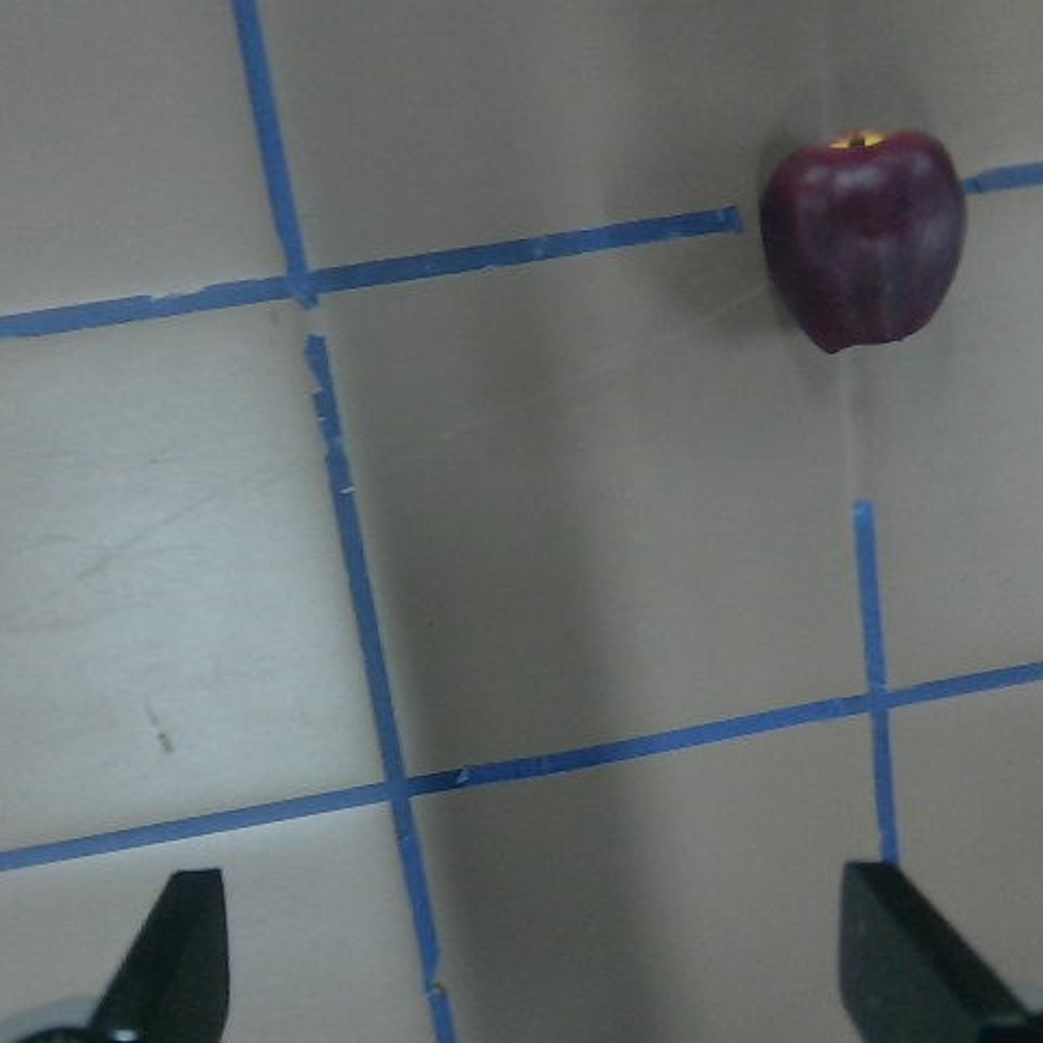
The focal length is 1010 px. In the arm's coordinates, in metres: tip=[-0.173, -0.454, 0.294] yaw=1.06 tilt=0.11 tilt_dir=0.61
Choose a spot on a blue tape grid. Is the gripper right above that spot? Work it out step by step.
Blue tape grid: pixel (300, 283)
Where the gripper would land: (414, 546)
Gap right in the image ≈ -0.045 m
Gap up in the image ≈ 0.117 m
Image right, in the arm's axes = (cos(yaw), sin(yaw)) = (cos(1.06), sin(1.06)) = (0.489, 0.872)
Image up, in the arm's axes = (-sin(yaw), cos(yaw)) = (-0.872, 0.489)
Move = gap right × image right + gap up × image up = -0.045 × (0.489, 0.872) + 0.117 × (-0.872, 0.489) = (-0.124, 0.018) m
New position = tip + move = (-0.173, -0.454) + (-0.124, 0.018) = (-0.297, -0.436) m
Distance to move = √((-0.124)² + 0.018²) = 0.125 m
Lined up (within 0.02 m)? 0.125 ≥ 0.02, so no
